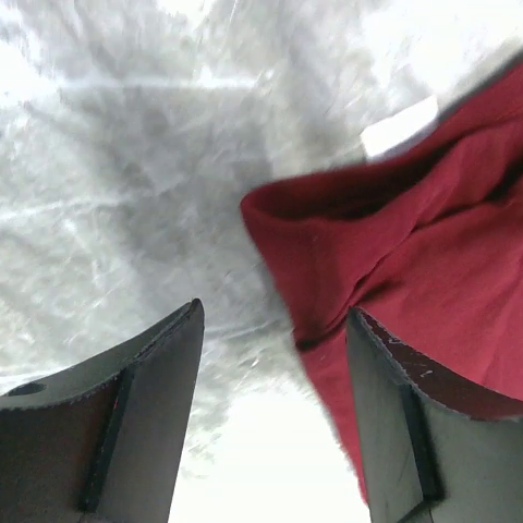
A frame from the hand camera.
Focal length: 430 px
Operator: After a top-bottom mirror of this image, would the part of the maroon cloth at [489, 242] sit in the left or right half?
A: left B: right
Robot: B
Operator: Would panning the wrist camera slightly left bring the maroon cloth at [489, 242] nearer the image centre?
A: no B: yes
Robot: A
